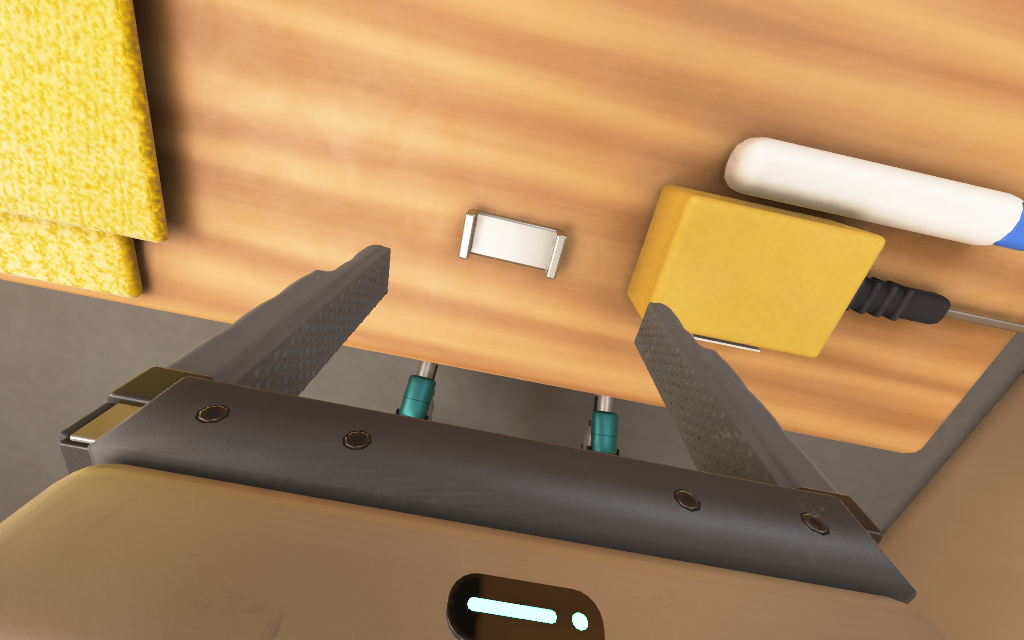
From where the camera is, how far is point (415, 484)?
64 mm

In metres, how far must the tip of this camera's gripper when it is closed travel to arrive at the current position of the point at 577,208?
0.136

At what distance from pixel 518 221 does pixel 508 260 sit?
1.24 inches

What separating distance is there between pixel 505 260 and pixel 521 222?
32 mm

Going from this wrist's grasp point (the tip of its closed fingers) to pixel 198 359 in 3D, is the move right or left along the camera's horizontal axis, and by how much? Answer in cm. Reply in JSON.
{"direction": "left", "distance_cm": 7.6}

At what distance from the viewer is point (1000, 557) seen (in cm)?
112.6

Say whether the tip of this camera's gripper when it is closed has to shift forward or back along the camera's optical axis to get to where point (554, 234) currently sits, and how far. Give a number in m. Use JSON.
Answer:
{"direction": "forward", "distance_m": 0.108}

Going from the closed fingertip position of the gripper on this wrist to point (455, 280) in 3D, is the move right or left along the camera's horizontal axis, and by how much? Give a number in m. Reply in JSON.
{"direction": "left", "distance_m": 0.049}

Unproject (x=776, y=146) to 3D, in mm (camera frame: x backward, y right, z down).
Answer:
(-262, 167, -110)

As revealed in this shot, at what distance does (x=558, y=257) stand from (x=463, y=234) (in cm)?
7.2

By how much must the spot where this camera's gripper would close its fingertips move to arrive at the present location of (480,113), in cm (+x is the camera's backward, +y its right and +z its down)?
(-8.0, -2.5, -13.2)

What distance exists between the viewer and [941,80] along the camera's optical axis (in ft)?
0.887

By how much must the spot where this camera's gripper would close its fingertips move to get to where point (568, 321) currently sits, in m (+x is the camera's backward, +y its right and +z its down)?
(-0.145, 0.046, 0.013)

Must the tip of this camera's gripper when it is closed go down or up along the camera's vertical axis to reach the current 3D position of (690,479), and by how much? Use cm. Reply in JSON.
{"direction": "down", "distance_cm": 4.2}

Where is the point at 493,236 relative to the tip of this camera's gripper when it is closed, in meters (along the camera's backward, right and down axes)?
(-0.110, -0.017, -0.053)

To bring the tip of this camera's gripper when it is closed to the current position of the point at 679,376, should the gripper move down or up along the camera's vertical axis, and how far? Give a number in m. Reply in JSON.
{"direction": "down", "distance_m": 0.033}

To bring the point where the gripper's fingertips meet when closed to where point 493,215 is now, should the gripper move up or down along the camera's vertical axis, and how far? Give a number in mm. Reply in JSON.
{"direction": "up", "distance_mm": 67}

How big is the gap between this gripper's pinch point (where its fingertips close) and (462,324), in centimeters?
15.7

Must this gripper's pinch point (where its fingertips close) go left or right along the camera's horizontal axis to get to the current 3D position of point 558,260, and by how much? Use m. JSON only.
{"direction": "right", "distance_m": 0.032}

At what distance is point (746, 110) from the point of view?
0.282 meters
